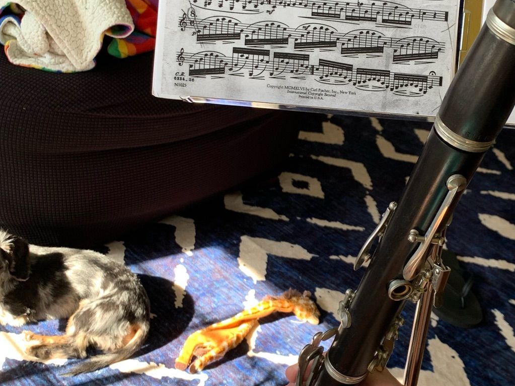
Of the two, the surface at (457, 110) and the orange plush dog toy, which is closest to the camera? The surface at (457, 110)
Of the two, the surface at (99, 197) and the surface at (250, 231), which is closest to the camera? The surface at (99, 197)
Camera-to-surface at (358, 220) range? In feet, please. Around 7.6 feet
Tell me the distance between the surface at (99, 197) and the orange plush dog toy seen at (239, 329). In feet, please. Around 1.4 feet
